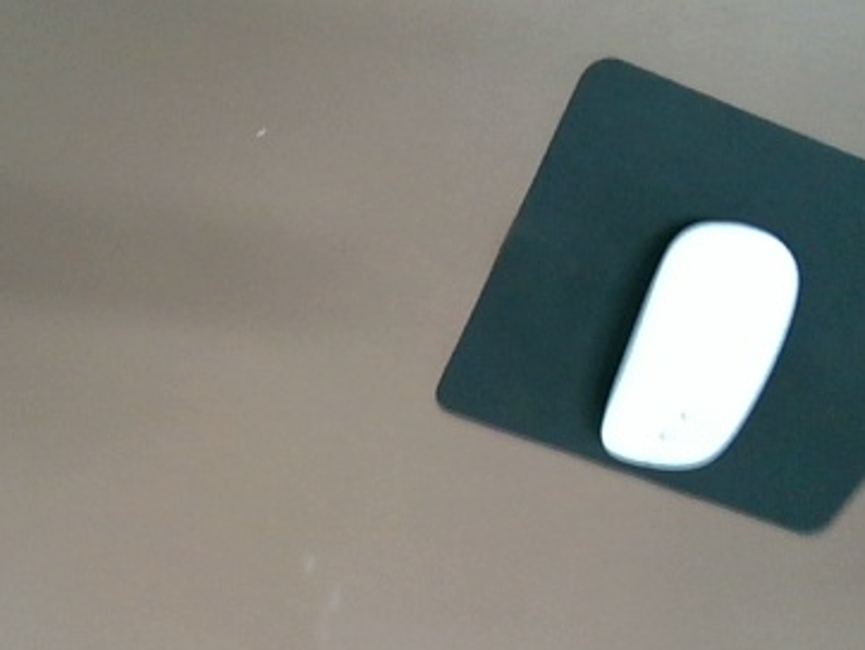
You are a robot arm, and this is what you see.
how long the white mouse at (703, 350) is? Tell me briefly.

11 centimeters or so.

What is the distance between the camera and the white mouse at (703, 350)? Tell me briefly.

Approximately 38 centimeters.

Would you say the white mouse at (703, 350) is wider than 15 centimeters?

No.

